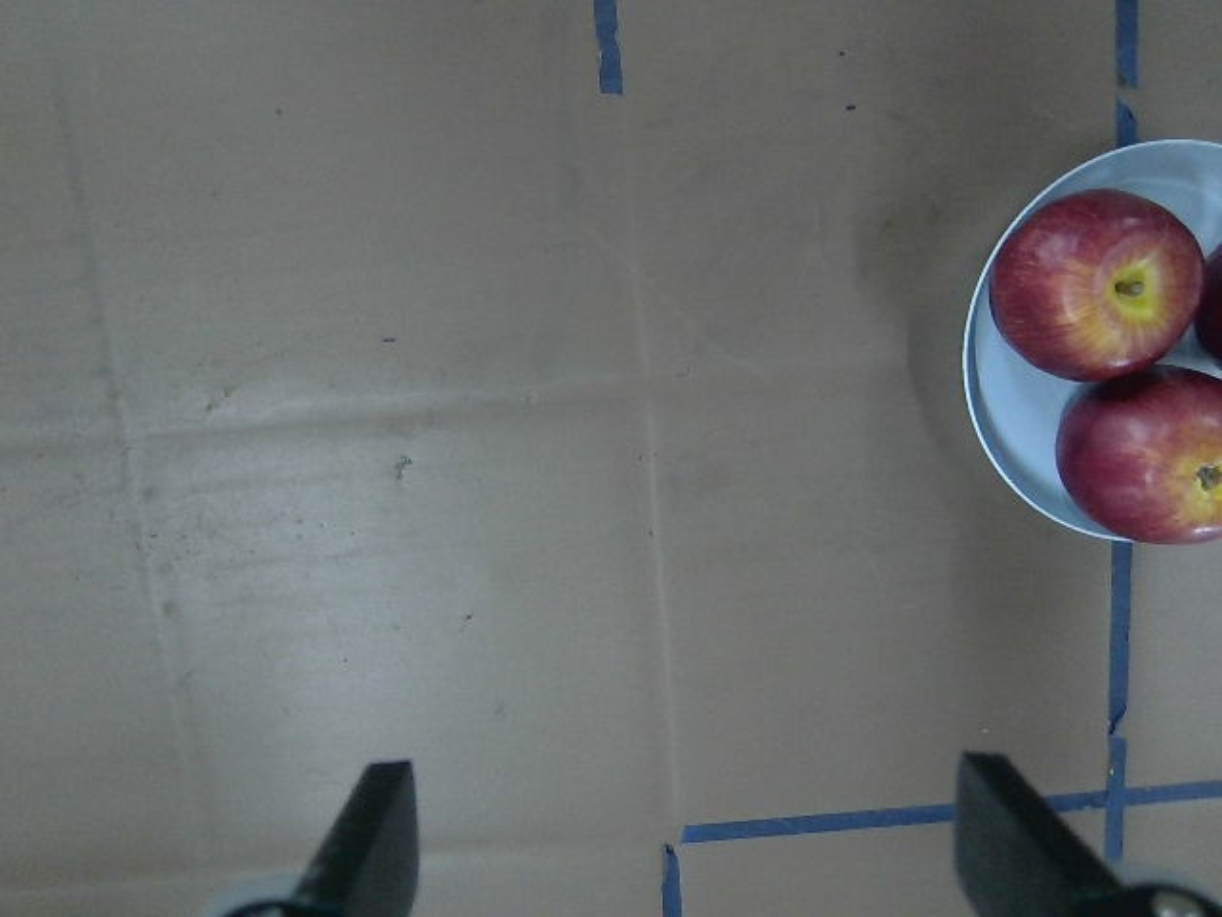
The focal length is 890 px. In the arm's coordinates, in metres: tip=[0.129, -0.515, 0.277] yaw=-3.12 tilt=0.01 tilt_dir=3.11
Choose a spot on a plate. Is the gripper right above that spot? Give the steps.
Plate: at (1016, 402)
Where the gripper would land: (636, 519)
Offset right in the image ≈ 0.181 m
Offset up in the image ≈ 0.054 m
Image right, in the arm's axes = (cos(yaw), sin(yaw)) = (cos(-3.12), sin(-3.12)) = (-1.000, -0.022)
Image up, in the arm's axes = (-sin(yaw), cos(yaw)) = (0.022, -1.000)
Move = offset right × image right + offset up × image up = 0.181 × (-1.000, -0.022) + 0.054 × (0.022, -1.000) = (-0.180, -0.058) m
Goal = tip + move = (0.129, -0.515) + (-0.180, -0.058) = (-0.051, -0.573) m
Distance to move = √((-0.180)² + (-0.058)²) = 0.189 m
Lined up (within 0.02 m)? 0.189 ≥ 0.02, so no
